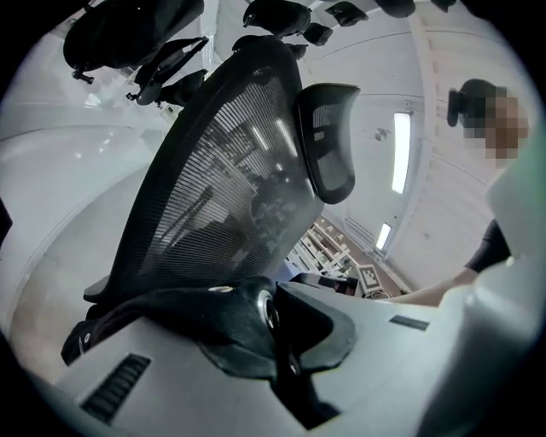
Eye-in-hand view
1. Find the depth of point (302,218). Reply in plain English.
That's 42.1 cm.
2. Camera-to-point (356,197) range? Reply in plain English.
About 339.3 cm.
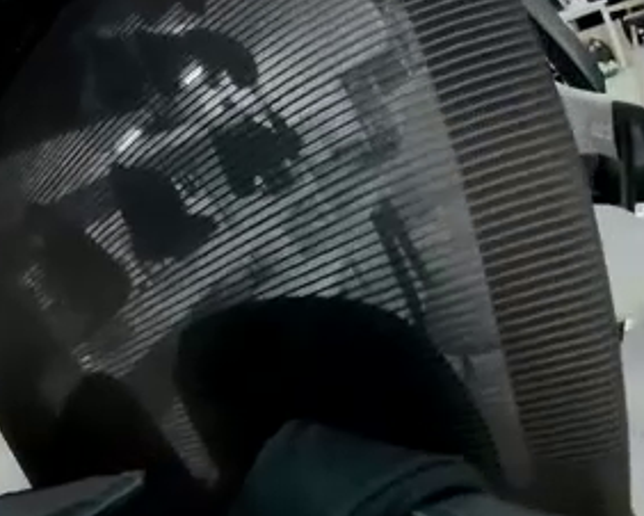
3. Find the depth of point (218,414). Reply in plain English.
That's 15.9 cm.
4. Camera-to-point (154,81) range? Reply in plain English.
About 15.3 cm.
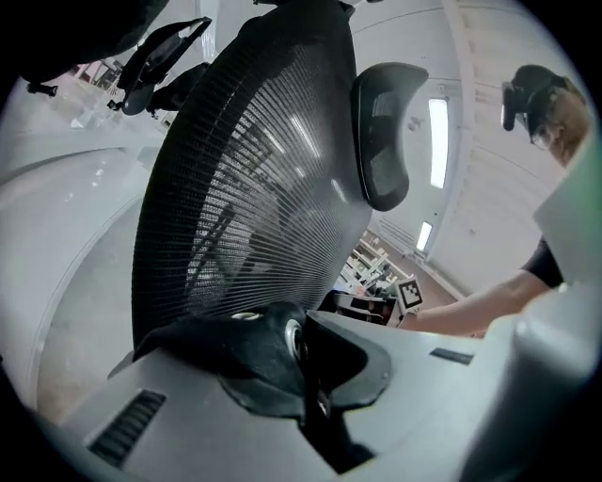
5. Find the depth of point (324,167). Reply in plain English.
That's 16.8 cm.
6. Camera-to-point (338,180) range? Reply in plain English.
About 21.1 cm.
